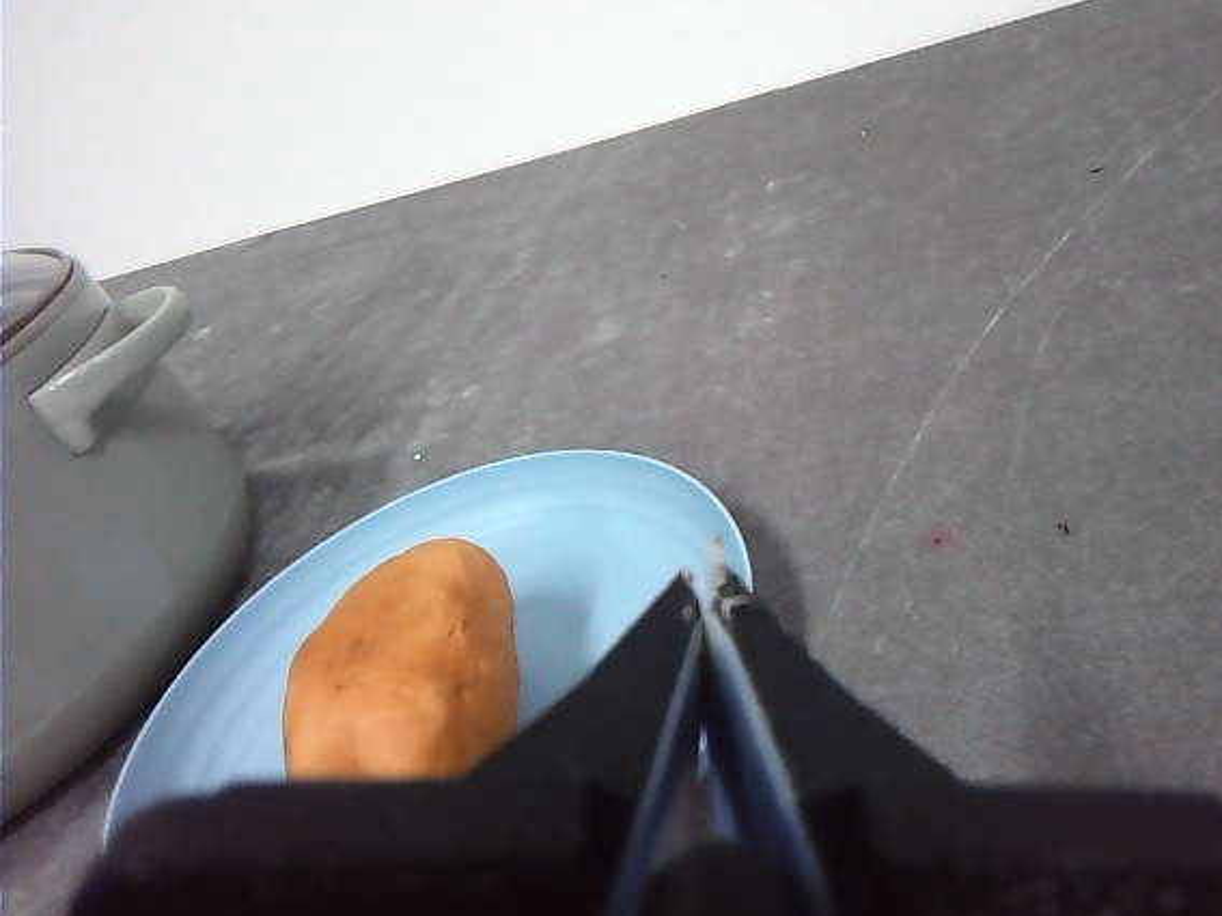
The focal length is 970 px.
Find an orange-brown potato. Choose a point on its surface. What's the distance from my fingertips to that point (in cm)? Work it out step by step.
Where the fingertips would meet: at (705, 593), depth: about 13.4 cm
Orange-brown potato: at (404, 679), depth: about 24.5 cm
Forward = object depth - fingertip depth = 24.5 - 13.4 = 11.1 cm
Right of the fingertips: about -7.6 cm
Down from the fingertips: about 4.3 cm
Distance = sqrt(forward^2 + right^2 + down^2) = sqrt(11.1^2 + (-7.6)^2 + 4.3^2) = 14.1 cm
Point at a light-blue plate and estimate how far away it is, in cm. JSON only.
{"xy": [591, 529], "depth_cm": 35.1}
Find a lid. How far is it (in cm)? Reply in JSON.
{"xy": [35, 274], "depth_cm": 37.8}
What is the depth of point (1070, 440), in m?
0.320
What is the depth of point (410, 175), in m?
0.828
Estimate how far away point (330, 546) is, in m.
0.363
